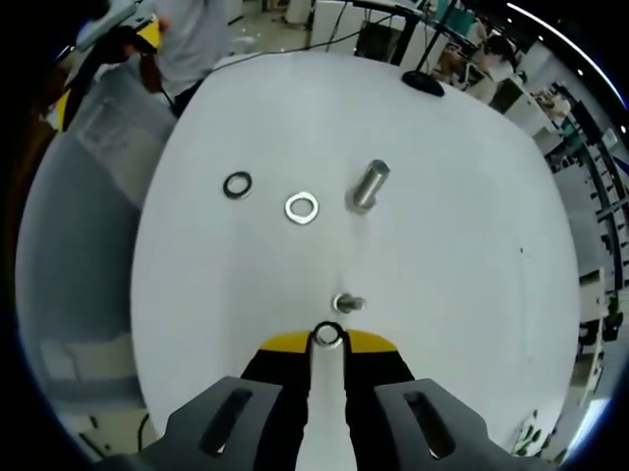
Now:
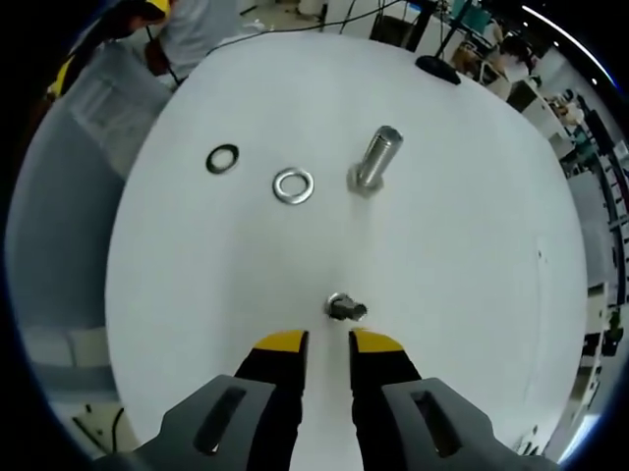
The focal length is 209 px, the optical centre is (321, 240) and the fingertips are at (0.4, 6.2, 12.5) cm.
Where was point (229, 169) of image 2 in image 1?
[244, 195]
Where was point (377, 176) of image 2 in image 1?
[371, 197]
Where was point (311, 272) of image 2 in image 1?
[319, 279]
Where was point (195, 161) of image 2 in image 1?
[211, 187]
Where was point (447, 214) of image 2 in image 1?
[432, 222]
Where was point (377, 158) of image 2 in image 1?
[370, 185]
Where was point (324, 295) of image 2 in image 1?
[330, 296]
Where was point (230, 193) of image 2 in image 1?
[246, 216]
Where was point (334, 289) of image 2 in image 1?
[338, 291]
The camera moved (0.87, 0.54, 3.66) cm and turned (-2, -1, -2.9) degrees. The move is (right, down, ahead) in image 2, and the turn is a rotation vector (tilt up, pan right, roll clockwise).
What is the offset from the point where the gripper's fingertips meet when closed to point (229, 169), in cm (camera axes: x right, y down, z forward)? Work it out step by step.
Match in image 1: (244, 195)
Lens distortion: too large to triangulate
Depth by eye ≈ 16.9 cm
Right of the camera ≈ -8.3 cm
Down from the camera ≈ -6.4 cm
Offset = (right, down, depth) − fingertips = (-8.3, -6.4, 16.9) − (0.4, 6.2, 12.5) = (-8.7, -12.6, 4.4) cm
Between the fingers? no
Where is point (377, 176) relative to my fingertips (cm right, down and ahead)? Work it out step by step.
Match in image 1: (371, 197)
Lens distortion: too large to triangulate
Depth by eye ≈ 15.2 cm
Right of the camera ≈ 4.4 cm
Down from the camera ≈ -5.0 cm
Offset = (right, down, depth) − fingertips = (4.4, -5.0, 15.2) − (0.4, 6.2, 12.5) = (4.0, -11.2, 2.7) cm
Between the fingers? no
